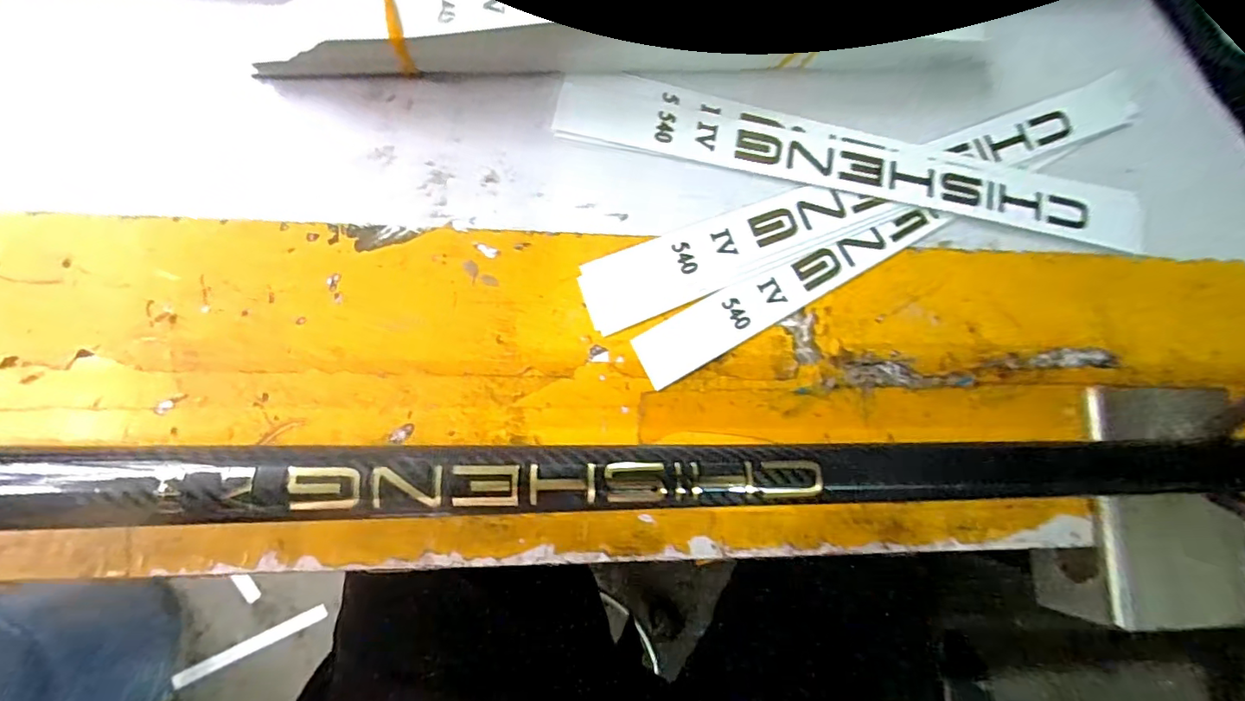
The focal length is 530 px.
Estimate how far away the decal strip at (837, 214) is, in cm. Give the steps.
Edges: (585, 303), (1134, 100)
Physical span ≈ 22.1 cm
Span in the image = √((1134 - 585)² + (303 - 100)²) = 585 px
Distance from the camera = focal length × physical span / span in the image = 530 × 22.1 / 585 = 20.0 cm
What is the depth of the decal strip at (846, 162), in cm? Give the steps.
Edges: (557, 99), (1142, 222)
Physical span ≈ 22.5 cm
Span in the image = √((1142 - 557)² + (222 - 99)²) = 598 px
Distance from the camera = focal length × physical span / span in the image = 530 × 22.5 / 598 = 19.9 cm
